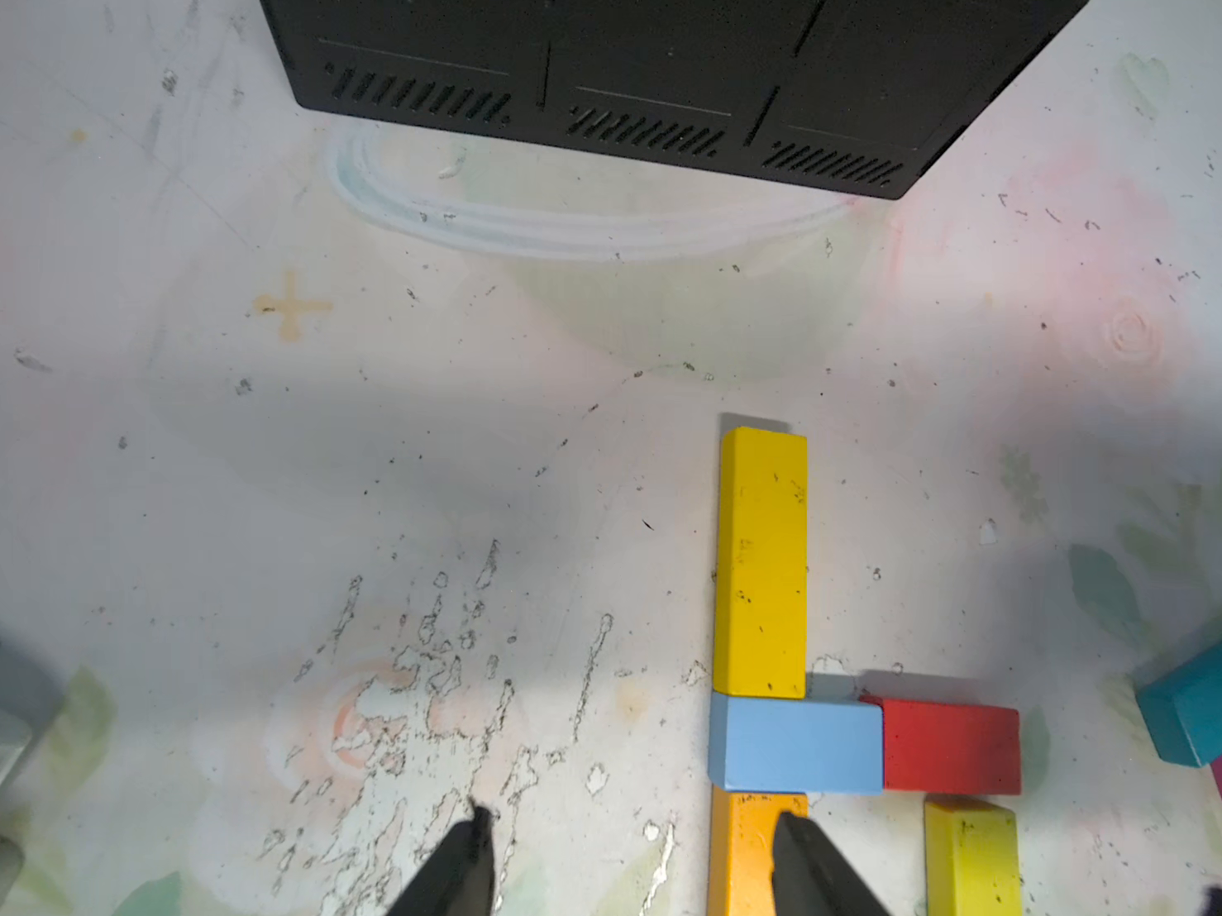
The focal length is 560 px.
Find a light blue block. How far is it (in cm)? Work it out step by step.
Position in the image: (783, 747)
Edges: (710, 741), (882, 747)
Size in pixels = sqrt((882 - 710)^2 + (747 - 741)^2) = 172 px
Actual size ≈ 6.2 cm
Depth = focal length * actual size / size in pixels = 560 * 6.2 / 172 = 20.2 cm
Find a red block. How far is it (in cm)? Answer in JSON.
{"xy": [954, 751], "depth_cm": 20.4}
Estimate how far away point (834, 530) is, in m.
0.223
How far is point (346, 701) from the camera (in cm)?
17.4
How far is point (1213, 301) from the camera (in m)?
0.298
